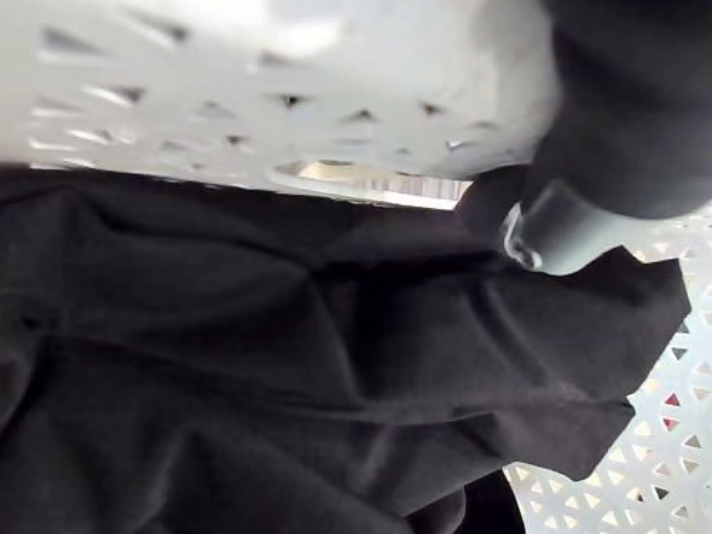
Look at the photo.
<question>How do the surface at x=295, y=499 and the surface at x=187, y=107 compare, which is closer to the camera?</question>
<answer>The surface at x=187, y=107</answer>
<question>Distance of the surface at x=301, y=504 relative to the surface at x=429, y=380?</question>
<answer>Roughly 4.9cm</answer>
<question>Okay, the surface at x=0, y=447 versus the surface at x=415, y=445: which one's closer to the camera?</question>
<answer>The surface at x=0, y=447</answer>
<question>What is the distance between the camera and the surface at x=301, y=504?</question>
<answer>Roughly 11.6cm</answer>
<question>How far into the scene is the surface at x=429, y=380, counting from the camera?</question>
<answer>Roughly 12.4cm</answer>
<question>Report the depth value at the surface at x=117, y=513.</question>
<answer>Roughly 10.1cm</answer>
